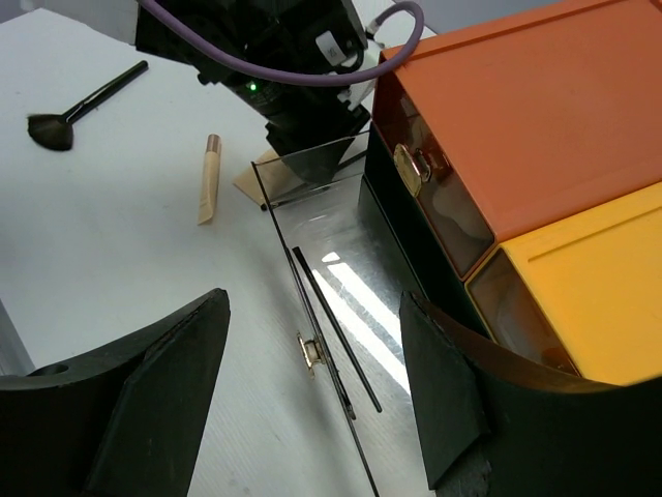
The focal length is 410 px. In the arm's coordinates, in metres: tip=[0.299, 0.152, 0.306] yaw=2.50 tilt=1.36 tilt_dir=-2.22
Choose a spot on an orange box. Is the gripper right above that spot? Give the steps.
Orange box: pixel (518, 121)
Spot straight below the gripper: (314, 402)
Gap right in the image: about 0.132 m
Gap up in the image: about 0.147 m
Image right, in the arm's axes = (cos(yaw), sin(yaw)) = (cos(2.50), sin(2.50)) = (-0.801, 0.598)
Image up, in the arm's axes = (-sin(yaw), cos(yaw)) = (-0.598, -0.801)
Move = gap right * image right + gap up * image up = 0.132 * (-0.801, 0.598) + 0.147 * (-0.598, -0.801) = (-0.194, -0.039) m
Target = tip + move = (0.299, 0.152) + (-0.194, -0.039) = (0.105, 0.113) m
Length of the move = sqrt((-0.194)^2 + (-0.039)^2) = 0.198 m
Lined up (within 0.02 m)? 0.198 >= 0.02, so no
